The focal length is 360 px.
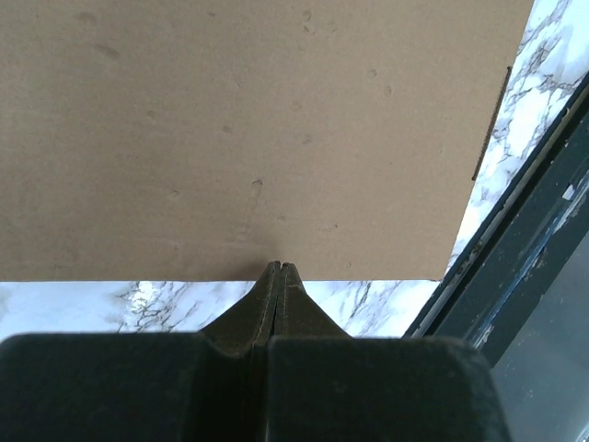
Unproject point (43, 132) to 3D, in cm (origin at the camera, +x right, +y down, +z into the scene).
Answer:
(-7.5, -2.8, 10.6)

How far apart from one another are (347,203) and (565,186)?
0.314m

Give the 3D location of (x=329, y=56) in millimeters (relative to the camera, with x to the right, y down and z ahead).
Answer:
(12, -64, 137)

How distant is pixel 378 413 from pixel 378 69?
14.6cm

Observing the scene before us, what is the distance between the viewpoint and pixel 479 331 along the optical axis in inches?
14.30

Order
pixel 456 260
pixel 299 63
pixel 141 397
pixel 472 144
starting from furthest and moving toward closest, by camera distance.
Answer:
pixel 456 260, pixel 472 144, pixel 299 63, pixel 141 397

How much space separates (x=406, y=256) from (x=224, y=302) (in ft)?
0.368

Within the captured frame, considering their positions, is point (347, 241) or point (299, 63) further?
point (347, 241)

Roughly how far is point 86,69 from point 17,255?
62mm

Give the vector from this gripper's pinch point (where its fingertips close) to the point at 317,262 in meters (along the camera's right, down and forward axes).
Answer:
(0.016, -0.002, 0.017)

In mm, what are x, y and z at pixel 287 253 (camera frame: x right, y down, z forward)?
(-4, 12, 157)

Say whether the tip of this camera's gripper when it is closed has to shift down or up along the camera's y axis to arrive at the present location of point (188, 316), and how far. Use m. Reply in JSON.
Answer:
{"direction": "down", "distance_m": 0.036}

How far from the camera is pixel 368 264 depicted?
7.09 inches

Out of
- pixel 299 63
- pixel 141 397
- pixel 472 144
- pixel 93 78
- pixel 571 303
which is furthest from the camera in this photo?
pixel 571 303

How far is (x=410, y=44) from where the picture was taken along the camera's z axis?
0.152m

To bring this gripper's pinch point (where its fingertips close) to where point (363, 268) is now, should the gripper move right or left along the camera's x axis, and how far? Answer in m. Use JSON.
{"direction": "right", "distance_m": 0.039}

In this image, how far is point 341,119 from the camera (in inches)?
5.81

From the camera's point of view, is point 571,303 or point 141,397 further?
point 571,303

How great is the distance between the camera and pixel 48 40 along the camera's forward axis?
10.0 centimetres

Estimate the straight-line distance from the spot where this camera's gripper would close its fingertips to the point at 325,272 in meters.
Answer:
0.028

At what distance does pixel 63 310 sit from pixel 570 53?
411 mm

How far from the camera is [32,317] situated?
0.177 metres

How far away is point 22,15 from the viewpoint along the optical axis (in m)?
0.096

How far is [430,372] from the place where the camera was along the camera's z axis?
32 mm

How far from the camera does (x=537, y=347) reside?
43.4 centimetres

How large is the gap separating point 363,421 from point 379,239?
15.4 centimetres

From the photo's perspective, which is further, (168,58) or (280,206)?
(280,206)
